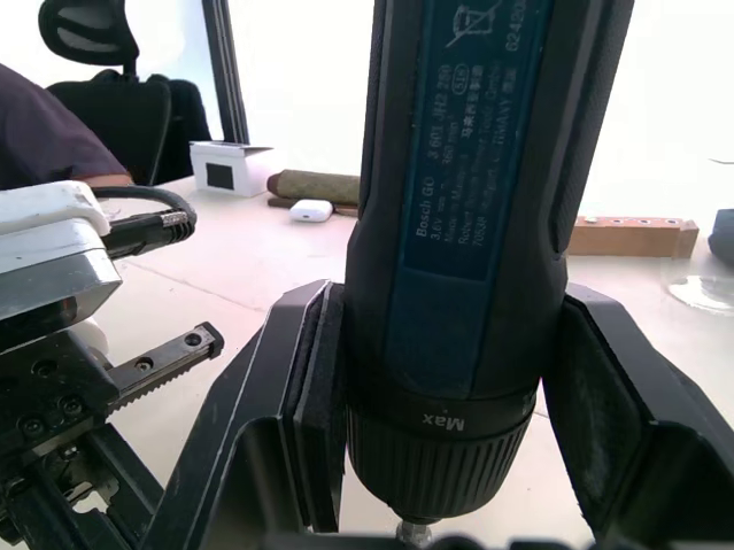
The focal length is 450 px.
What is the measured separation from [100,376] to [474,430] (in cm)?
11.6

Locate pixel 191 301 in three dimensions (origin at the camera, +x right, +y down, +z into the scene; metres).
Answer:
(-0.169, 0.025, 0.430)

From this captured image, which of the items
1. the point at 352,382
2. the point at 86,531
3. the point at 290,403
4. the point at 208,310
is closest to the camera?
the point at 290,403

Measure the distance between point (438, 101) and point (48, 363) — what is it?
5.30 inches

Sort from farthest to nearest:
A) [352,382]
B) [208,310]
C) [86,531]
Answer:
[208,310] > [86,531] > [352,382]

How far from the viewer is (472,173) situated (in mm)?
62

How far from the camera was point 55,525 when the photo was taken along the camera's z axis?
0.390ft

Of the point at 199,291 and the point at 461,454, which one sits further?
the point at 199,291

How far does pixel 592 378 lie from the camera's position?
0.067 metres

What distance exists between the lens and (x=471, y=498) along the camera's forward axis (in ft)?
0.289

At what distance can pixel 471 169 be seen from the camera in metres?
0.062

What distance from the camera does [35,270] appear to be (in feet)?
0.314

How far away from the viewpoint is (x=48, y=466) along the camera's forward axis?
0.413 feet

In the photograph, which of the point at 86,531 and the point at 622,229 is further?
the point at 622,229

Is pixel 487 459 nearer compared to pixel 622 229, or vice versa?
pixel 487 459

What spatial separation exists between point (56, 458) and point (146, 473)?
2.5 cm

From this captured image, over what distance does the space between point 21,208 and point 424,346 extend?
93mm

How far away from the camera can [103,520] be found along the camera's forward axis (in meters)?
0.124

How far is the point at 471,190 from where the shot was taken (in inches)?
2.46

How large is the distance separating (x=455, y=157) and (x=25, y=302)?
0.305 ft

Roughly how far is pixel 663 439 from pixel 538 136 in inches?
1.67

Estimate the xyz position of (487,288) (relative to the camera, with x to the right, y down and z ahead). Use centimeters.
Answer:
(1.8, 0.2, 6.7)

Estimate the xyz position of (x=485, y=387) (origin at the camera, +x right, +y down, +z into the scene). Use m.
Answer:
(0.019, 0.019, 0.074)
